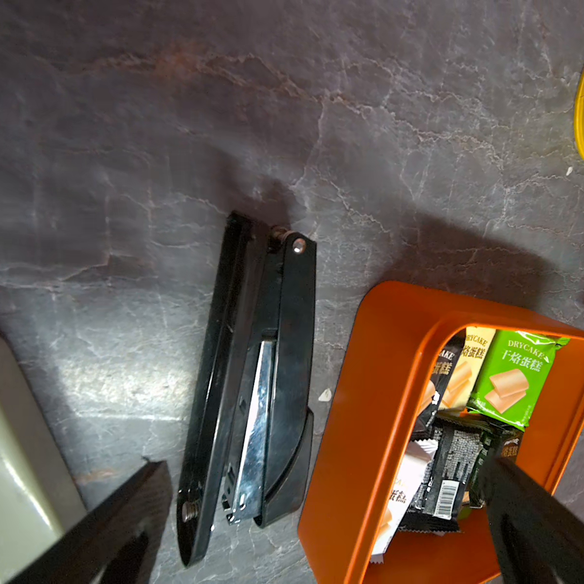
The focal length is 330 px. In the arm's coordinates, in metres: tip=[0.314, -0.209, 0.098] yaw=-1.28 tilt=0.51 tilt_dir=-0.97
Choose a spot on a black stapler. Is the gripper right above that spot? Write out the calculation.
Black stapler: pixel (263, 385)
Where the gripper would land: (262, 369)
Gap right in the picture ≈ 0.001 m
Gap up in the picture ≈ -0.009 m
Picture right, in the arm's axes = (cos(yaw), sin(yaw)) = (cos(-1.28), sin(-1.28)) = (0.287, -0.958)
Picture up, in the arm's axes = (-sin(yaw), cos(yaw)) = (0.958, 0.287)
Move = gap right * picture right + gap up * picture up = 0.001 * (0.287, -0.958) + (-0.009) * (0.958, 0.287) = (-0.008, -0.004) m
New position = tip + move = (0.314, -0.209) + (-0.008, -0.004) = (0.306, -0.213) m
Distance to move = sqrt((-0.008)^2 + (-0.004)^2) = 0.009 m
Lined up (within 0.02 m)? 0.009 < 0.02, so yes
